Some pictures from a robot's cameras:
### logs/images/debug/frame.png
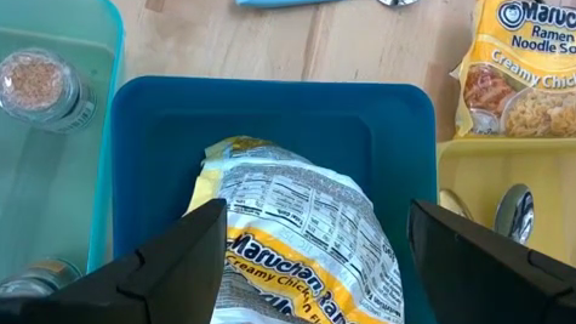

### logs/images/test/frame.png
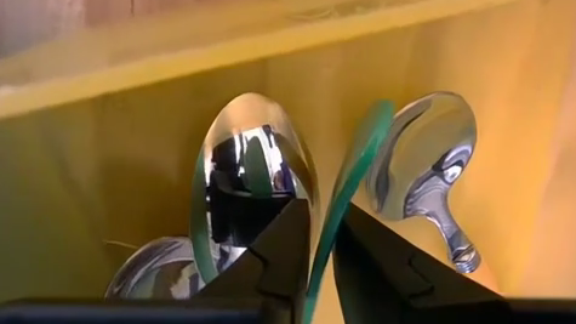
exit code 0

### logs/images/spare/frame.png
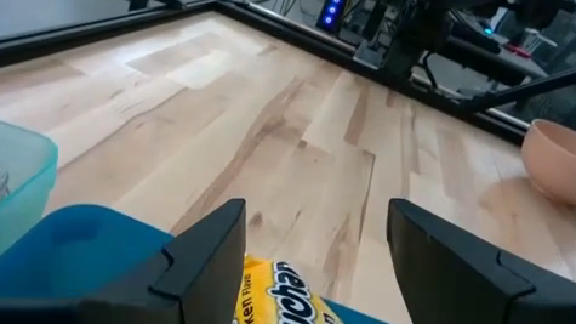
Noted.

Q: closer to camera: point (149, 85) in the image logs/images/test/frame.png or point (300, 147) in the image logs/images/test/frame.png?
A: point (149, 85) in the image logs/images/test/frame.png
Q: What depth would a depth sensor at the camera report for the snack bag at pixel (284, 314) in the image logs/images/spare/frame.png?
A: approx. 13.8 cm
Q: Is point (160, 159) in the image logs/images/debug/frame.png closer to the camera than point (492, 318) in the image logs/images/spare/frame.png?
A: no
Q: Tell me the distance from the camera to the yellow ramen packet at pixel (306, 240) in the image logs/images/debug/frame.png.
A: approx. 18.3 cm
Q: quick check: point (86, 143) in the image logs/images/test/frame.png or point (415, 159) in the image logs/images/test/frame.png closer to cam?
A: point (86, 143) in the image logs/images/test/frame.png
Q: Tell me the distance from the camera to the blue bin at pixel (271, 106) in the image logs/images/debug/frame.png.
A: approx. 26.8 cm
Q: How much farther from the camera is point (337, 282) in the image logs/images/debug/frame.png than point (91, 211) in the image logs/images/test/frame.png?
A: 8.6 cm
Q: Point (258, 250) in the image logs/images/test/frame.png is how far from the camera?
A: approx. 7.4 cm
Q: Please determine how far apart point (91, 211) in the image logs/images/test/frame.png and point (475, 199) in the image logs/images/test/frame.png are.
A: approx. 13.8 cm
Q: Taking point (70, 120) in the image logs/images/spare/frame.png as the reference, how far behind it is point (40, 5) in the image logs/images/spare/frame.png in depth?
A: approx. 235.4 cm
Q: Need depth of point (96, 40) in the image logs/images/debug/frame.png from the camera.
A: approx. 25.2 cm
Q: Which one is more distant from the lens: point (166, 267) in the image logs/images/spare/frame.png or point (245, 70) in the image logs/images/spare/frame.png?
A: point (245, 70) in the image logs/images/spare/frame.png
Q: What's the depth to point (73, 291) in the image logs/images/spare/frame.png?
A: approx. 17.9 cm
